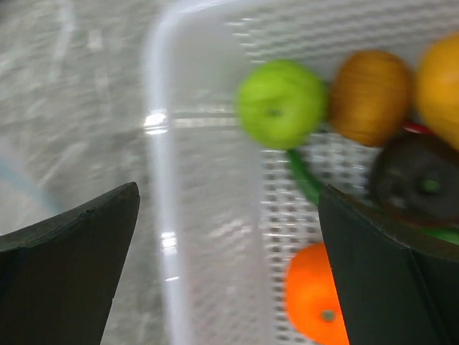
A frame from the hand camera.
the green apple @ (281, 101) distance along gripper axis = 8 cm
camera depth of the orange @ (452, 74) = 18 cm
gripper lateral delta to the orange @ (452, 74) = 13 cm right
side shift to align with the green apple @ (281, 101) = 3 cm right
